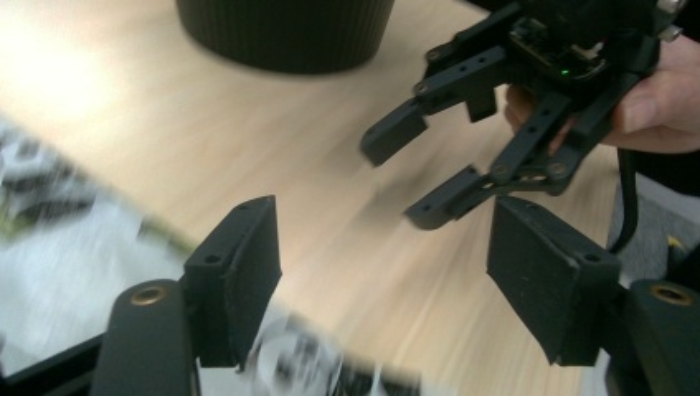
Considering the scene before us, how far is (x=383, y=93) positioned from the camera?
0.324 meters

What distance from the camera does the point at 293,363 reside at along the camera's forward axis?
0.165m

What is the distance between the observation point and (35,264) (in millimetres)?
169

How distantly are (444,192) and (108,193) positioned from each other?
0.184m

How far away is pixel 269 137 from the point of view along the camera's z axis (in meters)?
0.257

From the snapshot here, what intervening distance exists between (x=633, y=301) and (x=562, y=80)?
0.443 feet

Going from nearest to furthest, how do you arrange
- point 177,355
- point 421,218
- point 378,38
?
point 177,355 < point 421,218 < point 378,38

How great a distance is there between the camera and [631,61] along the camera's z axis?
0.502ft

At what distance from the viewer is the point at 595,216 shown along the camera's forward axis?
0.914ft

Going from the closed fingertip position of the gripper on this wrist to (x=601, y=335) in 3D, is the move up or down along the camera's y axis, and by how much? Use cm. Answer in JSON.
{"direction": "down", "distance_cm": 1.9}

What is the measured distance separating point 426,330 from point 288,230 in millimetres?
95

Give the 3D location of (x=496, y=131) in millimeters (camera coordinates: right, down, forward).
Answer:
(131, -61, 323)

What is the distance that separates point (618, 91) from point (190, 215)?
0.221 m

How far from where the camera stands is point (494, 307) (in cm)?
20.8

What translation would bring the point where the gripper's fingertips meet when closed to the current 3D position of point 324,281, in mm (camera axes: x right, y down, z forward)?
(-24, 38, 82)

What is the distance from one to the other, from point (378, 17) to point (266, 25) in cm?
10.0

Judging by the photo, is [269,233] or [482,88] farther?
[482,88]

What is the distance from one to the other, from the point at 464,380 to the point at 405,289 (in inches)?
2.10

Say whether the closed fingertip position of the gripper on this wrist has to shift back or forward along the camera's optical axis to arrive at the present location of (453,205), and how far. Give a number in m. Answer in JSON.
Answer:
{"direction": "forward", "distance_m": 0.057}

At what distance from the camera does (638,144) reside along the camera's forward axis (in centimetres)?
20.7

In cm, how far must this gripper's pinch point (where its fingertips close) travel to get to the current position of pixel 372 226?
11.3

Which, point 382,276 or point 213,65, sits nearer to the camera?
point 382,276

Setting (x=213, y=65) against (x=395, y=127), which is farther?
(x=213, y=65)

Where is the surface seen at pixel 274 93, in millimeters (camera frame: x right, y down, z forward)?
(-61, -85, 290)

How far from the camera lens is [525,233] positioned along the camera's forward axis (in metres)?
0.083

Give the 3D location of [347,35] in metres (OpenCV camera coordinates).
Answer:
(-0.003, -0.137, 0.301)

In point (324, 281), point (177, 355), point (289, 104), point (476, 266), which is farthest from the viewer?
point (289, 104)
